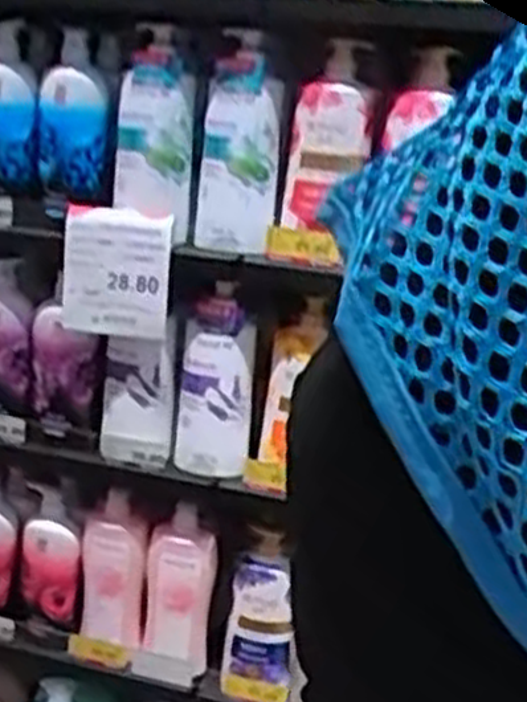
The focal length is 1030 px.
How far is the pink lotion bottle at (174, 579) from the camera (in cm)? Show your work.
Edge pixels: (190, 502), (172, 660)
Actual span: about 23.0 cm
Span in the image = sqrt((190 - 172)^2 + (660 - 502)^2) = 159 px
Distance from the camera = focal length * actual span / span in the image = 1030 * 23.0 / 159 = 149.0 cm
